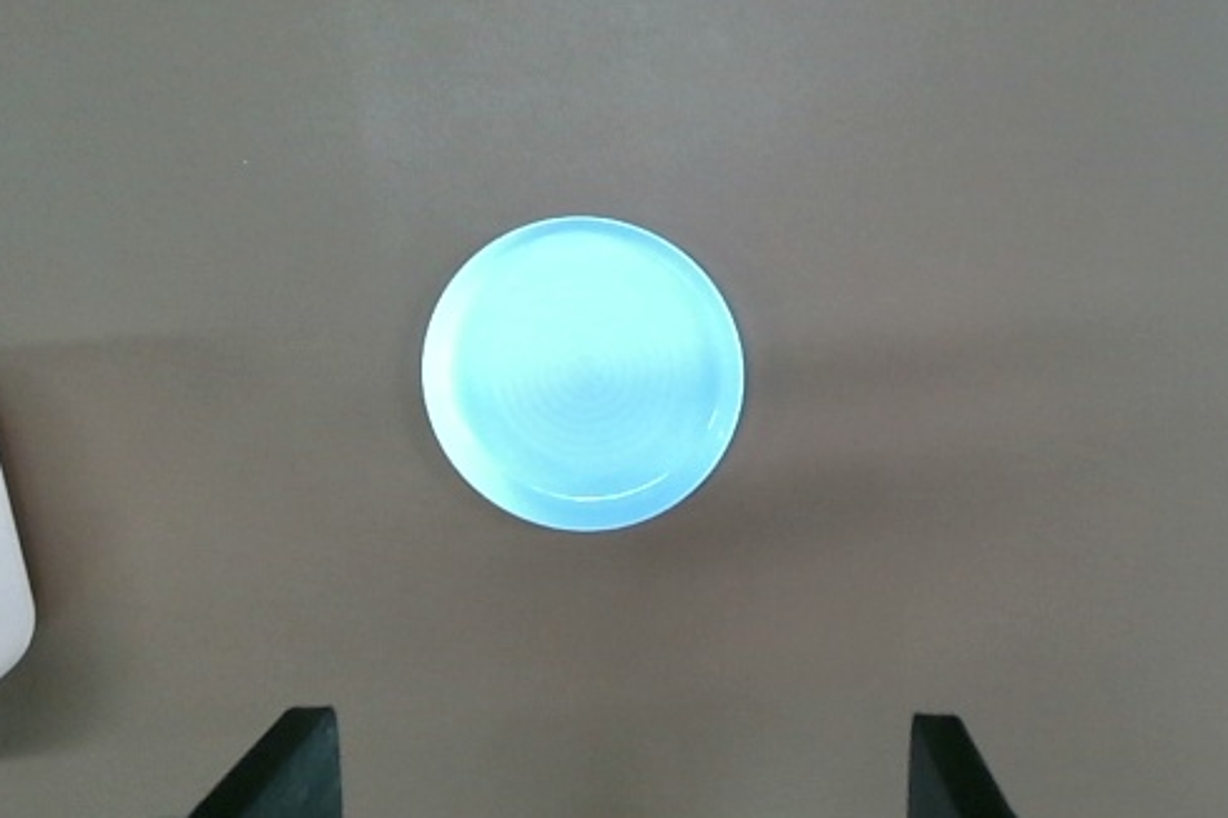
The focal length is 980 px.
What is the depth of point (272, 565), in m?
0.596
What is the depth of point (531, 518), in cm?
58.0
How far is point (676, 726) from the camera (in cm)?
62.2
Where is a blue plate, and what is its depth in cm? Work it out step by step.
Position in the image: (581, 372)
Opposite edges: (423, 373), (744, 373)
Apparent size = 744 - 423 = 321 px
Actual size ≈ 18.5 cm
Distance from the camera = focal length × actual size / apparent size = 980 × 18.5 / 321 = 56.5 cm
